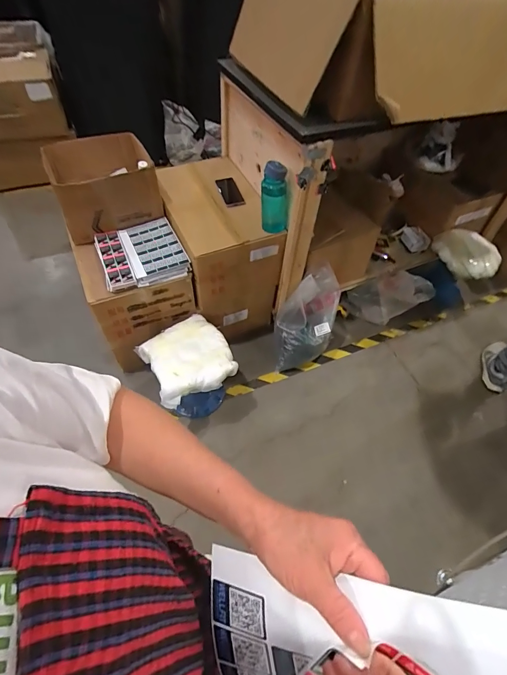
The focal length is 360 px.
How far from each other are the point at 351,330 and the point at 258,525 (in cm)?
158.6

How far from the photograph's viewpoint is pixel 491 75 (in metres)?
0.987

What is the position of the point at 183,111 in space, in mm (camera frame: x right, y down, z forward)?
(-464, -1492, 2351)

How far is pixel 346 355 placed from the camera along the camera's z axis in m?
1.631

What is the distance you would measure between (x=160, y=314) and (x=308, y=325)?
60.2 cm

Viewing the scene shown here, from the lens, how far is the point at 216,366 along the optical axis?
3.803 feet

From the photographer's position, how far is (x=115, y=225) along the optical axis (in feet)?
4.325

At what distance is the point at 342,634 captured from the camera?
23.9 centimetres

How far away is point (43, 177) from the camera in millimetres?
2078

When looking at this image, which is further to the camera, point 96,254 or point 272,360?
point 272,360

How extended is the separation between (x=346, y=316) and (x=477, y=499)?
893 mm

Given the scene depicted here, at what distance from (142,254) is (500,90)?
1178 mm

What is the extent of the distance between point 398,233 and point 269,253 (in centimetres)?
98.9

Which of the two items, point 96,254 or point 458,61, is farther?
point 96,254

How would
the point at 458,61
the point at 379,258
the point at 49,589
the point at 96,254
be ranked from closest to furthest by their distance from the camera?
the point at 49,589
the point at 458,61
the point at 96,254
the point at 379,258

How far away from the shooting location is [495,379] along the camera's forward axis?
1.564 meters

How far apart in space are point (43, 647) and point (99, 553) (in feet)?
0.151

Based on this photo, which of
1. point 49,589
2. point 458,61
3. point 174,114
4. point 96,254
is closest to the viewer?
point 49,589

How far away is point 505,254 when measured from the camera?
2.034m

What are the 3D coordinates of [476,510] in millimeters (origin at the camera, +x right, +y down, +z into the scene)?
(769, 598, 1232)

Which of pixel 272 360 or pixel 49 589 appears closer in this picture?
pixel 49 589

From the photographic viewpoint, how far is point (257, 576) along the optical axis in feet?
0.925

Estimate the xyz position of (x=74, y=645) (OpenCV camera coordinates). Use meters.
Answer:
(-0.080, 0.138, 0.160)
